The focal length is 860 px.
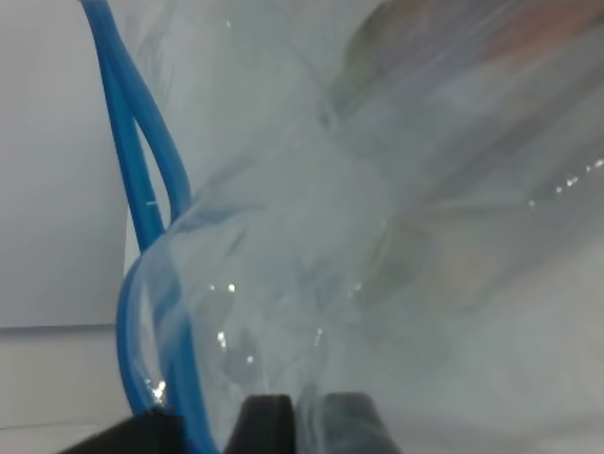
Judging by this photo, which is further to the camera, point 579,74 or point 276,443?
point 579,74

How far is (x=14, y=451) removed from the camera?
4.692 ft

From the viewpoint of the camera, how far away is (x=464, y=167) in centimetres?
32.4

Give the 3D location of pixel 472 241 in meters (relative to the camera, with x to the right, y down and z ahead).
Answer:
(0.061, 0.005, 0.312)

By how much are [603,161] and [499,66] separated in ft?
0.175

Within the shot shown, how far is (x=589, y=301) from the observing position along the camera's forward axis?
0.281 meters

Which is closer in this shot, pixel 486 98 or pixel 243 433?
pixel 243 433

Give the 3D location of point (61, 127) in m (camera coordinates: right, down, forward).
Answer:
(-0.231, -0.096, 0.831)

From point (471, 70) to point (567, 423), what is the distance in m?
0.131

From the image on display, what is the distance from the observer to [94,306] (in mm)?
928

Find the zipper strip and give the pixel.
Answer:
(144, 219)

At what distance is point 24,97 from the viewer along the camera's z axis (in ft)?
2.643

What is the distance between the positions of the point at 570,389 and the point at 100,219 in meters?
0.679

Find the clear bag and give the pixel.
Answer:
(449, 235)

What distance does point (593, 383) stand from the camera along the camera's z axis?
0.273 meters

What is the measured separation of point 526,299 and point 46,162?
643mm

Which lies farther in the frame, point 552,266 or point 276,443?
point 552,266

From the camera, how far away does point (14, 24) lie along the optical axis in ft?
2.538

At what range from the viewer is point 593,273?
0.927 feet
